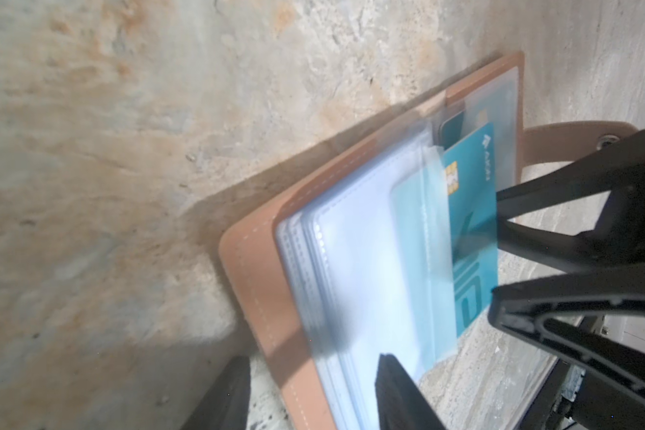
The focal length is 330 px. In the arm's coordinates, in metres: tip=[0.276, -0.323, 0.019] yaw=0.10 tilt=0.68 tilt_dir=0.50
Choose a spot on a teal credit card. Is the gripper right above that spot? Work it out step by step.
Teal credit card: at (470, 227)
Spot straight below the gripper: (292, 351)
Offset right in the picture ≈ 0.085 m
Offset up in the picture ≈ 0.021 m
Picture right, in the arm's axes = (cos(yaw), sin(yaw)) = (cos(0.10), sin(0.10)) = (0.995, 0.100)
Picture up, in the arm's axes = (-sin(yaw), cos(yaw)) = (-0.100, 0.995)
Move = offset right * picture right + offset up * picture up = 0.085 * (0.995, 0.100) + 0.021 * (-0.100, 0.995) = (0.082, 0.029) m
Target = tip + move = (0.276, -0.323) + (0.082, 0.029) = (0.358, -0.294) m
Distance to move = sqrt(0.082^2 + 0.029^2) = 0.087 m
Lined up (within 0.02 m)? 0.087 >= 0.02, so no
